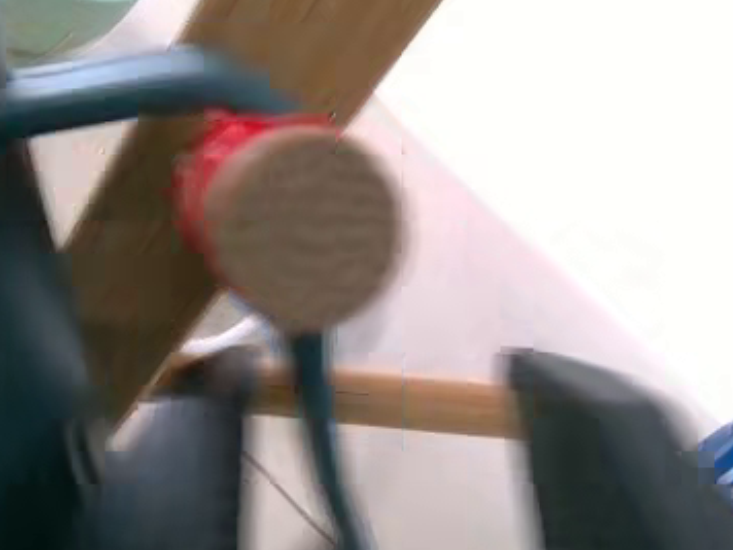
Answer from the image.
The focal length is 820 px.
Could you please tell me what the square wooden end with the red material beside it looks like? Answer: The wooden end is actually round, not square, and it is light brown with a visible grain.
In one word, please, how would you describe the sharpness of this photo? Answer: Blurry
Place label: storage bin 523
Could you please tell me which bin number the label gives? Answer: Bin 523
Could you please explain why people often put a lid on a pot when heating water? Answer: A lid keeps heat in, so the water boils faster and uses less energy.
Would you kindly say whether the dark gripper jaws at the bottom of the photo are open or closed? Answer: Open, with a gap between them
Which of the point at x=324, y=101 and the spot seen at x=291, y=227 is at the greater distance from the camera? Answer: The point at x=324, y=101
